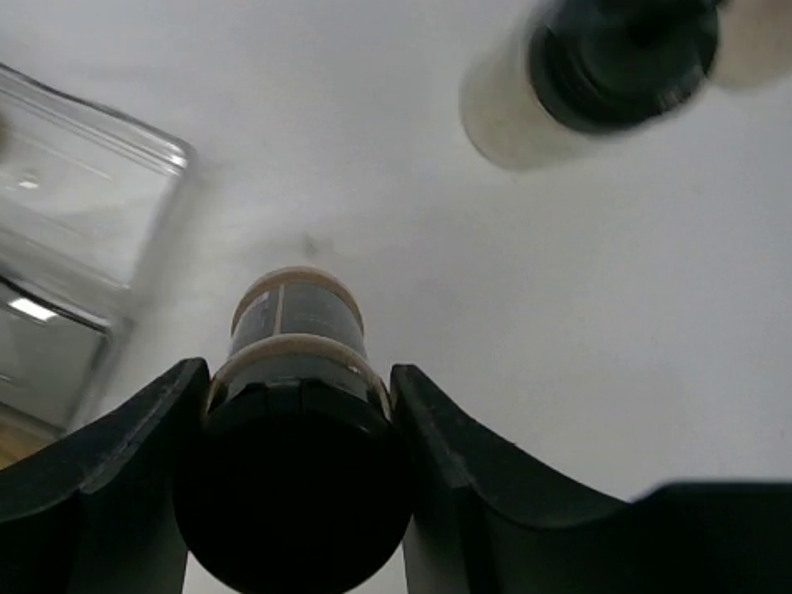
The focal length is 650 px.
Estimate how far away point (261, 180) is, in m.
0.327
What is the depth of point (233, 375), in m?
0.124
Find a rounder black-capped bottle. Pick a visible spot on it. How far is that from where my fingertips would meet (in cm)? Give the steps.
Where the fingertips would meet: at (301, 375), depth ≈ 14.9 cm
Rounder black-capped bottle: at (615, 50), depth ≈ 22.2 cm
Ahead = object depth - fingertip depth = 22.2 - 14.9 = 7.3 cm
Right of the fingertips ≈ 10.6 cm
Down from the fingertips ≈ -10.3 cm
Distance = √(ahead² + right² + down²) = √(7.3² + 10.6² + (-10.3)²) = 16.5 cm
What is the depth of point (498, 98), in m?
0.291
